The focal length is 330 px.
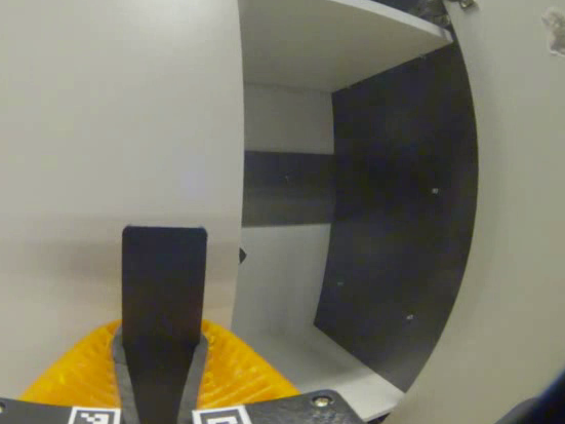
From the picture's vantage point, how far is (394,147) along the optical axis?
1.254 feet

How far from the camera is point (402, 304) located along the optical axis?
37.2cm

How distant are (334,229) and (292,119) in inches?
7.69

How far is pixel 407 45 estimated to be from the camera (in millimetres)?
291

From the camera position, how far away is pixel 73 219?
0.407 feet

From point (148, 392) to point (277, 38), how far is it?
1.071ft

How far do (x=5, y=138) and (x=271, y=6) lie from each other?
0.23 m

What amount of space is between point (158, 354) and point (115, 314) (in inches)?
1.83

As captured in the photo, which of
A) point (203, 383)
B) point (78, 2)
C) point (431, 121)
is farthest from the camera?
point (431, 121)

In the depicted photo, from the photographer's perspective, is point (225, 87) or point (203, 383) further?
point (225, 87)

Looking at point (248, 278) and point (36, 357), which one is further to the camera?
point (248, 278)

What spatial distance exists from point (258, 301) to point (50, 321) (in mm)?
384

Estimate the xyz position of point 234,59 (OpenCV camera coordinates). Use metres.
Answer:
(-0.020, -0.088, 0.150)

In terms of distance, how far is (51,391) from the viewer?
6.7 centimetres

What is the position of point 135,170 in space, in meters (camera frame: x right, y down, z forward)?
(-0.065, -0.020, 0.134)

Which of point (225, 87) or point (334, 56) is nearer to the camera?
point (225, 87)

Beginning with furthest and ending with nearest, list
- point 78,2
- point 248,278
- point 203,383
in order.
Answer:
point 248,278
point 78,2
point 203,383

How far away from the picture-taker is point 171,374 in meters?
0.11

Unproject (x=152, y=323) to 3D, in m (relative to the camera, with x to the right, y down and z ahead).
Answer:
(-0.042, 0.047, 0.105)

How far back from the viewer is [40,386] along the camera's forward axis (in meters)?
0.07

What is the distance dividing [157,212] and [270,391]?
100 millimetres

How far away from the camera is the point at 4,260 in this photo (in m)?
0.11

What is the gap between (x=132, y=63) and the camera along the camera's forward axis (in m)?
0.13
